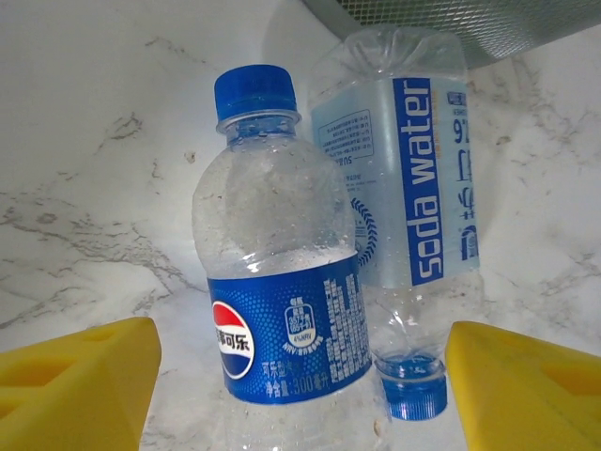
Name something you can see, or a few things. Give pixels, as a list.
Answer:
- clear Pepsi bottle [277, 283]
- clear soda water bottle [404, 179]

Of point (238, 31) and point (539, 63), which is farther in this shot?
point (539, 63)

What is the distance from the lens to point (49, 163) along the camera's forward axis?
0.132m

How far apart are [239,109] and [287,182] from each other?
0.102ft

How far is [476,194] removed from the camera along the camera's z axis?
0.754 feet

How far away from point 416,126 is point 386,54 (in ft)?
0.096

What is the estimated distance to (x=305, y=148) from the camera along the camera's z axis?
0.134m

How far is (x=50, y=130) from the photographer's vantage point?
132 millimetres

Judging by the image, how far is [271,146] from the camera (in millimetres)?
128

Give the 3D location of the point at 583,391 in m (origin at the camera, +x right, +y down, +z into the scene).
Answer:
(0.053, 0.031, 0.067)

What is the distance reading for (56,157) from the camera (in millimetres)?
133

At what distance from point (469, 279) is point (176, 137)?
0.438 feet

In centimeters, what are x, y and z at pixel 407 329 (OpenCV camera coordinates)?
(4.3, 4.2, 14.7)

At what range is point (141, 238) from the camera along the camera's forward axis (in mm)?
146

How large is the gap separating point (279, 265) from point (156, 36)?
0.108 meters

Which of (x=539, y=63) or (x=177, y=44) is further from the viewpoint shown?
(x=539, y=63)

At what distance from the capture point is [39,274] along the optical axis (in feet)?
0.432

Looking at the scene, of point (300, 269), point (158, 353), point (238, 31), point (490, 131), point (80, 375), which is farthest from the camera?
point (490, 131)
